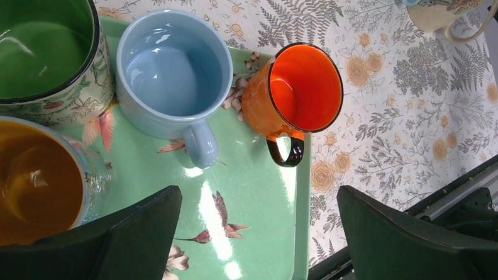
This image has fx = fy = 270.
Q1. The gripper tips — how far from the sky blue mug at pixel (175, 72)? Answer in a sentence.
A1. Distance from the claw tips to the sky blue mug at pixel (175, 72) is estimated at 20.0 cm.

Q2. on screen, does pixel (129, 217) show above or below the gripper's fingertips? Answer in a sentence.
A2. Pixel (129, 217) appears below the gripper's fingertips in the camera image.

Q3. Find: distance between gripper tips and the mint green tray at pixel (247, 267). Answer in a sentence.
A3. The distance from the fingertips to the mint green tray at pixel (247, 267) is 20.7 cm.

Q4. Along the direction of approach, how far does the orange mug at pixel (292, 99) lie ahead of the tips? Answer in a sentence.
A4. In the gripper's forward direction, the gap from the tips to the orange mug at pixel (292, 99) measures 19.6 cm.

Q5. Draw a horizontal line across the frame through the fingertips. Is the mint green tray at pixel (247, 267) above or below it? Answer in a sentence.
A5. In the frame, the mint green tray at pixel (247, 267) is below the fingertips.

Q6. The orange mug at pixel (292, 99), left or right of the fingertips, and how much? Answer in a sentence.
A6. With respect to the gripper tips, the lateral displacement of the orange mug at pixel (292, 99) is 3.7 cm to the right.

